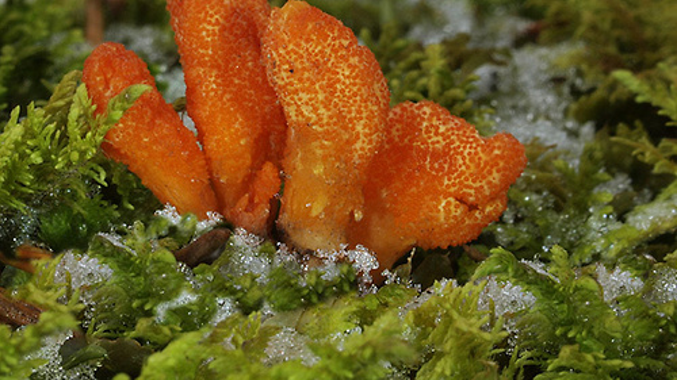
Physically, the orange fungus @ <294, 123> is about 0.024 meters in length.
From where the picture was taken, the orange fungus @ <294, 123> is about 0.065 meters away.
